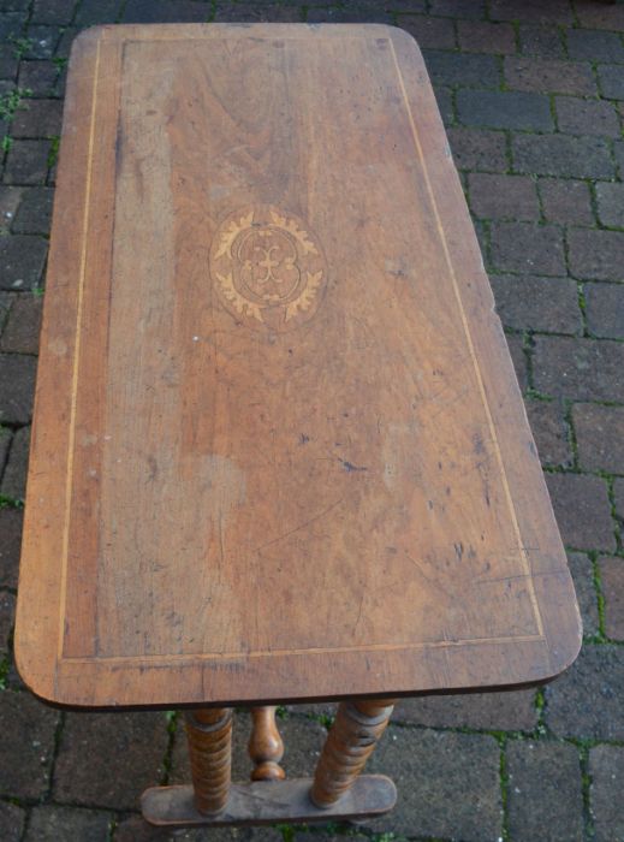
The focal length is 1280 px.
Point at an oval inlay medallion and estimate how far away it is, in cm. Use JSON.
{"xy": [267, 267], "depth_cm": 143.2}
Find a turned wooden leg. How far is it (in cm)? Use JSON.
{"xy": [348, 748], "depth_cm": 142.2}
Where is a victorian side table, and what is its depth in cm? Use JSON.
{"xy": [274, 415], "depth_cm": 131.5}
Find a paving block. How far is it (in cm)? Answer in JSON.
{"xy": [471, 711], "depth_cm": 175.9}
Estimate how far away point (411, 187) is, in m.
1.51
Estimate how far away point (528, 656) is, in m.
1.20
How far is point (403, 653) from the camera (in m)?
1.19
